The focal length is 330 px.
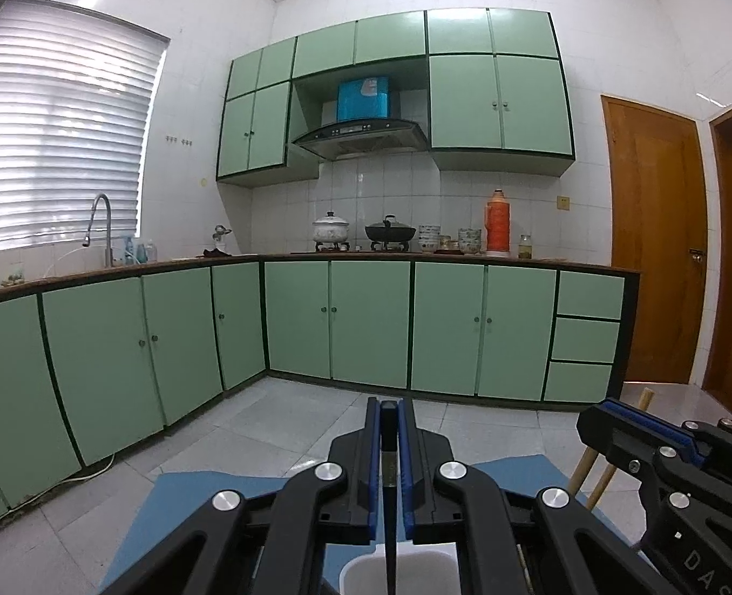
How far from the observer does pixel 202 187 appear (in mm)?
2031

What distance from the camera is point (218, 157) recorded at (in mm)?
2107

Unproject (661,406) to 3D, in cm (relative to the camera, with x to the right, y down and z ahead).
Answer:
(175.7, 61.6, 131.3)

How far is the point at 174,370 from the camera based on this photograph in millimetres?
1313

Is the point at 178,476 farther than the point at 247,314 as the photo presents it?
No

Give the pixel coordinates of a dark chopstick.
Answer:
(390, 494)

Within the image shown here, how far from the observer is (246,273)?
1826 millimetres

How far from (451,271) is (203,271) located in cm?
121.3

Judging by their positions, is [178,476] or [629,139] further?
[629,139]

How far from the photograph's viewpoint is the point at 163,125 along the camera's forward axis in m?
1.609

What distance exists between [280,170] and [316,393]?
1.439 meters

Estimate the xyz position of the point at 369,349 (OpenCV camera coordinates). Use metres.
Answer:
(0.018, 0.277, 1.777)

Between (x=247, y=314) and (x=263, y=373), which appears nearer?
(x=247, y=314)

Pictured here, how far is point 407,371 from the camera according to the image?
171.8 cm

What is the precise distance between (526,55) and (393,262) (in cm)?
143.4

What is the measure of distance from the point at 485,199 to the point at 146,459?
2.291 meters

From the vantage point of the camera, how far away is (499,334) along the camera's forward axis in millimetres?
1517

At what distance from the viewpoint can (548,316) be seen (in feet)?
4.655
